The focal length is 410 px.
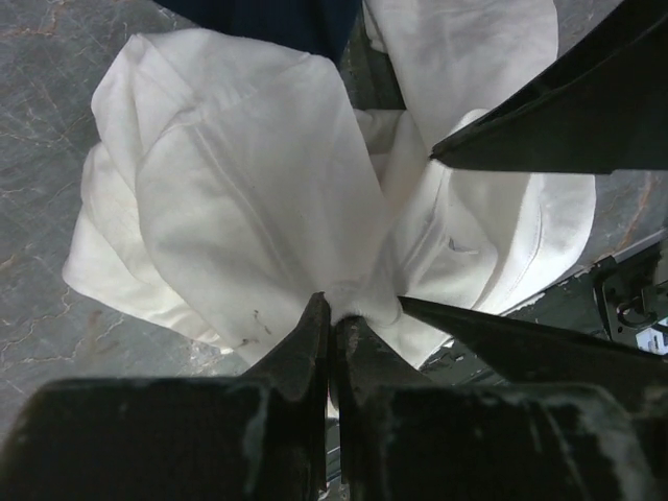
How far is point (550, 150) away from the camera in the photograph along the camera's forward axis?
132 mm

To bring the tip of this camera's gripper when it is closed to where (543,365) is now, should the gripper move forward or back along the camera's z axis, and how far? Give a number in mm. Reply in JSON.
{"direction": "back", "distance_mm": 61}

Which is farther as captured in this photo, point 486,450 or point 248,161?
point 248,161

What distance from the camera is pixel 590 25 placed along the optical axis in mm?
313

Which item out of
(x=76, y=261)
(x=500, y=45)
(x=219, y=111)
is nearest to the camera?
(x=219, y=111)

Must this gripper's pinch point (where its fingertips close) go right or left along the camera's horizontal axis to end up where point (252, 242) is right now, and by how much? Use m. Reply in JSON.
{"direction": "left", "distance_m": 0.033}

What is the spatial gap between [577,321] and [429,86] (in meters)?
0.254

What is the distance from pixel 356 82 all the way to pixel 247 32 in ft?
0.257

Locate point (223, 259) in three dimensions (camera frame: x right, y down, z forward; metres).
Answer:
(-0.045, 0.004, 0.159)

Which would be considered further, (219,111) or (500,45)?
(500,45)

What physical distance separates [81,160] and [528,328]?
25.1cm

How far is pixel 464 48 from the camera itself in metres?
0.258

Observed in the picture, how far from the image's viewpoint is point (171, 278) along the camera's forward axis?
161mm

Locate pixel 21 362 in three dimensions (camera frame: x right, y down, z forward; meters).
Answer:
(-0.196, 0.069, 0.247)

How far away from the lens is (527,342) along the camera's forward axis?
0.093m

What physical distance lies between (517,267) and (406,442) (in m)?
0.198

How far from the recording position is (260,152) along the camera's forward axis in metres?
0.172

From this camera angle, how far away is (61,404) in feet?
0.108

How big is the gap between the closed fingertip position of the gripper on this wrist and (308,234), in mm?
33

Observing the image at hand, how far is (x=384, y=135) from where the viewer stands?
0.270m

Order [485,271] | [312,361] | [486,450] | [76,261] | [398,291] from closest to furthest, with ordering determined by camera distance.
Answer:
[486,450], [312,361], [398,291], [485,271], [76,261]

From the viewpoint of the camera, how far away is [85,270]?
0.735 ft

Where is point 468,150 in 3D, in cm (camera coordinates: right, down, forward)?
(4.6, -3.6, 14.7)

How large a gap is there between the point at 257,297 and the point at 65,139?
169 millimetres

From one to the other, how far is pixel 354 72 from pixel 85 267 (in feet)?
0.666

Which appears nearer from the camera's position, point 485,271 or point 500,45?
point 485,271

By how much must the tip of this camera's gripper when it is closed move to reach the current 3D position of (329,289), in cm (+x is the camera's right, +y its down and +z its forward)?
(-0.2, -0.5, 0.1)
